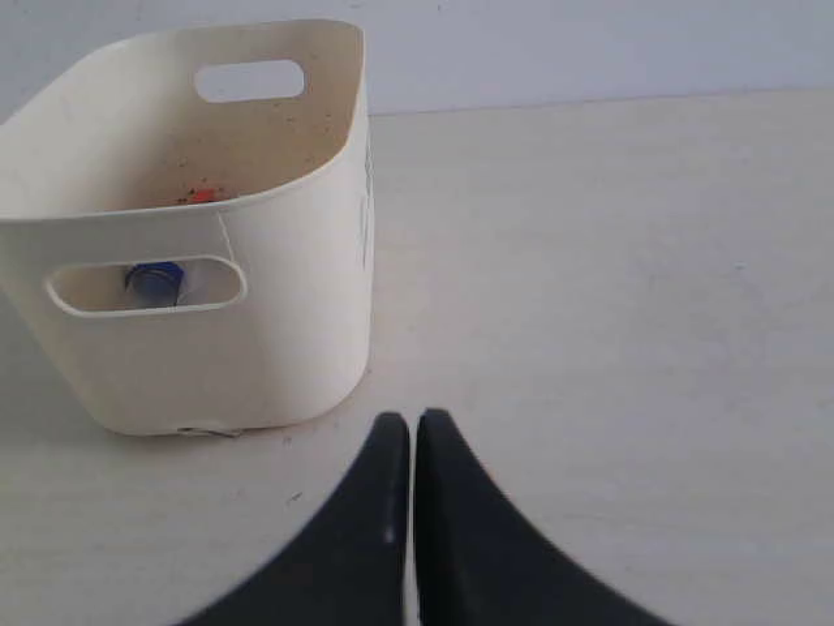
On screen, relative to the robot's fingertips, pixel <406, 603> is lower.
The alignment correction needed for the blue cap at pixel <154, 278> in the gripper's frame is 16.7 cm to the left and 7.1 cm down.
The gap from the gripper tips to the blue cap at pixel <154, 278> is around 34.8 cm.
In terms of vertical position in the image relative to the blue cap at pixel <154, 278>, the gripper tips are further down.
